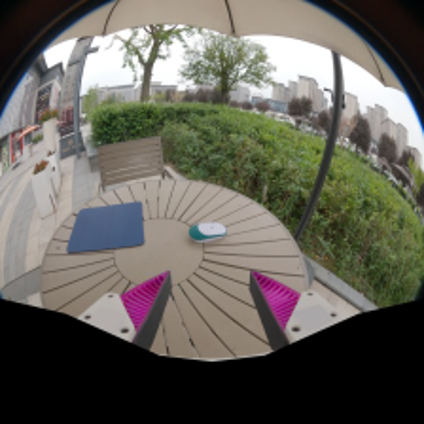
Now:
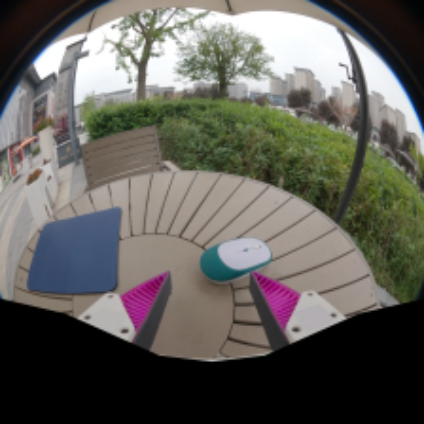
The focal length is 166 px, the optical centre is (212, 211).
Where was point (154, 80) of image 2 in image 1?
[157, 78]
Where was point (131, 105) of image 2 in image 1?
[135, 105]
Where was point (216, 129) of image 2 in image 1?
[212, 137]
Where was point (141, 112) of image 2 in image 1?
[144, 113]
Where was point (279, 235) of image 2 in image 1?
[235, 224]
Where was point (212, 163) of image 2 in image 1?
[206, 168]
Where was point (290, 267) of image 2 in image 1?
[237, 240]
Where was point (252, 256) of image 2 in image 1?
[215, 230]
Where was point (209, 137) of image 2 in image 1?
[205, 143]
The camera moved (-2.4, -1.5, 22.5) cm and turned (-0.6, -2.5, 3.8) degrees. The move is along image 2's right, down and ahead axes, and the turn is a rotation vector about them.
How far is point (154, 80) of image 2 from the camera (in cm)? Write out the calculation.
In image 1: (157, 78)
Lens distortion: too large to triangulate
Depth ≈ 356.6 cm
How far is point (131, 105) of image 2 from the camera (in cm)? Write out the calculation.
In image 1: (135, 105)
Lens distortion: too large to triangulate
Depth ≈ 240.8 cm
